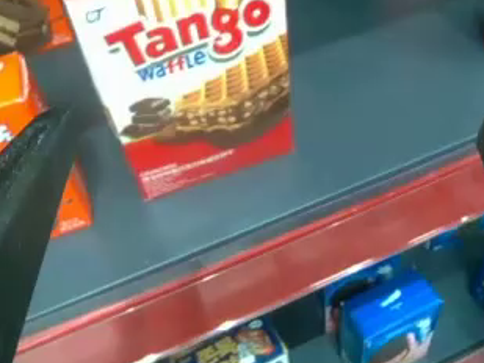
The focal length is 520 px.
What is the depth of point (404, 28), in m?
0.405
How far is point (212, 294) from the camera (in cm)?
28.0
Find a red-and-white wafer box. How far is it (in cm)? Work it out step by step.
Pixel: (191, 47)
Edge pixels: (91, 78), (287, 22)
Size in the image = √((287 − 91)² + (78 − 22)²) = 204 px
Real size ≈ 9.9 cm
Depth = focal length × real size / size in the image = 520 × 9.9 / 204 = 25.2 cm
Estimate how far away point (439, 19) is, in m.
0.411
